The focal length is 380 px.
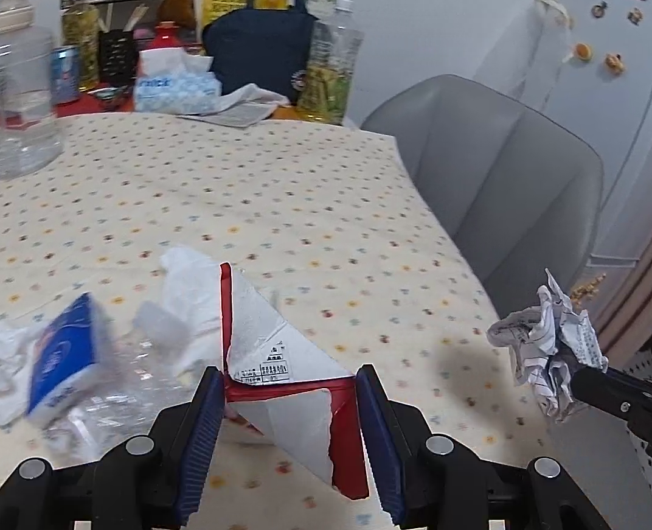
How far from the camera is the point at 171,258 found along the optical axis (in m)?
0.25

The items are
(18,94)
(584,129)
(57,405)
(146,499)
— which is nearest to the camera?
(146,499)

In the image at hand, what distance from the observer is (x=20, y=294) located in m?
0.21

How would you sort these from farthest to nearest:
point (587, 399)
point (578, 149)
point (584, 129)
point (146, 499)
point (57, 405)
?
point (584, 129), point (578, 149), point (587, 399), point (57, 405), point (146, 499)

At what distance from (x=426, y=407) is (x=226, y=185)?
0.30 metres

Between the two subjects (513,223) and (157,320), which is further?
(513,223)

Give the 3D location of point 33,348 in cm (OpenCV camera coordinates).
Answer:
(-18.3, 5.1, 17.8)

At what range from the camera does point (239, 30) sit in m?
0.56

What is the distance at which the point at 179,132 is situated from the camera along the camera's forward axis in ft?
1.56

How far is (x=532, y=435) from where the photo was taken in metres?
0.23

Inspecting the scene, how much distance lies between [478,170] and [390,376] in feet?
1.71

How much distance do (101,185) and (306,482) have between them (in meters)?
0.35

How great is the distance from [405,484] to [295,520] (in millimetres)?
127

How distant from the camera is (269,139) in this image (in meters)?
0.51

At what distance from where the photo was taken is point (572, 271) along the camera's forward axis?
1.532ft

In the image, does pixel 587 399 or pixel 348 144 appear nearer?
pixel 587 399

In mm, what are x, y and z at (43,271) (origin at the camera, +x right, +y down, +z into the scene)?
(-223, 3, 235)

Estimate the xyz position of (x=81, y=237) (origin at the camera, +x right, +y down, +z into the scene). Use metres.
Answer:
(-0.212, -0.026, 0.275)

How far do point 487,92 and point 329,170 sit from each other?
1.353 feet

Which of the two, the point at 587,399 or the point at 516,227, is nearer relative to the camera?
the point at 587,399

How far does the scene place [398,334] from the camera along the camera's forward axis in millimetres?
277

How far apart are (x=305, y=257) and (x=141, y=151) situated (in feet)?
0.89

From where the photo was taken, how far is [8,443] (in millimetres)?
134
